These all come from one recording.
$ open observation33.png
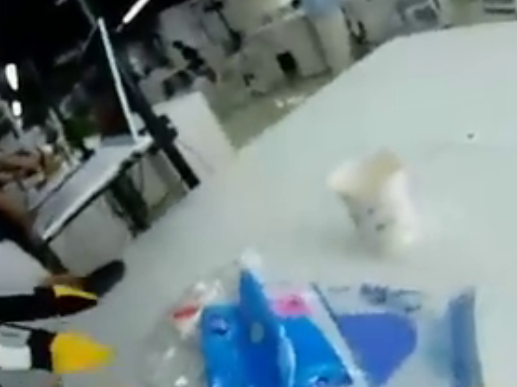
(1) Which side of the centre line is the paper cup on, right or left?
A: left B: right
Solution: B
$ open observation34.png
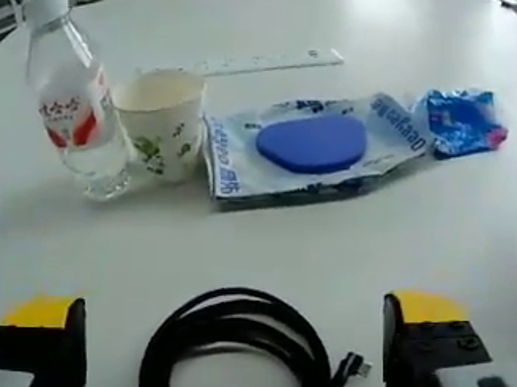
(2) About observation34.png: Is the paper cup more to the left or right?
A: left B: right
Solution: A
